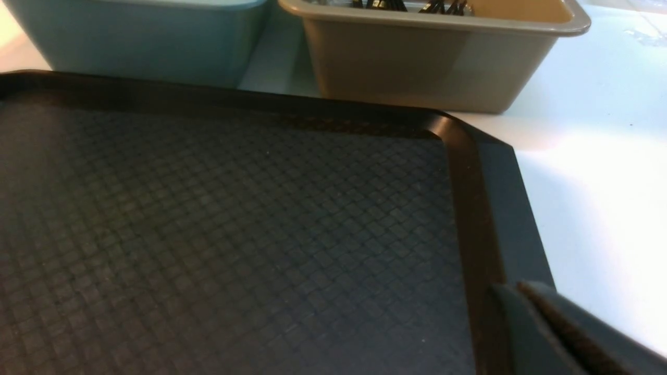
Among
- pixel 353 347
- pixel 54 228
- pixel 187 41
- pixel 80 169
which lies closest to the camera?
pixel 353 347

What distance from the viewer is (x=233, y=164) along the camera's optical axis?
339 mm

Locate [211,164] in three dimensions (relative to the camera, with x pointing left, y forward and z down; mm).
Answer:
(93, 336, -22)

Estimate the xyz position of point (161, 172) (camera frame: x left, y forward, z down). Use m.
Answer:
(0.125, 0.327, -0.017)

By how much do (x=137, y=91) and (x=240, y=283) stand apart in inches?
8.42

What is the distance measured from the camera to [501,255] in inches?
10.04

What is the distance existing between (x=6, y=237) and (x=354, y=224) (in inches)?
8.10

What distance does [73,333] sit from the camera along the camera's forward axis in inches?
9.23

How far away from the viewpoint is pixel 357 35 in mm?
348

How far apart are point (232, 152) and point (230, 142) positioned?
12 mm

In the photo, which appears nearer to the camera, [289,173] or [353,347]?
[353,347]

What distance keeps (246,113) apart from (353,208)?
0.137 m

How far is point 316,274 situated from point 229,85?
0.218 m

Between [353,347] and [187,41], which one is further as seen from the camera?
[187,41]

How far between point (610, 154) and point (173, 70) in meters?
0.363

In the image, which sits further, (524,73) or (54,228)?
(524,73)

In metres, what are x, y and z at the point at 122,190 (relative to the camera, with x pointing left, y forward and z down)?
(0.145, 0.311, -0.004)

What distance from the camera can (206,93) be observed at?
38.8 cm

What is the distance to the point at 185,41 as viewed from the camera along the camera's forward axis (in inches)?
14.45

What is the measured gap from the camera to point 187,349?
0.232 meters

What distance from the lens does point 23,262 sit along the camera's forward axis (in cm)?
26.4

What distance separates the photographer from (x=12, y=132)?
1.149ft

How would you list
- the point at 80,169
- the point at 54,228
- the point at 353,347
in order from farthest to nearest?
the point at 80,169
the point at 54,228
the point at 353,347
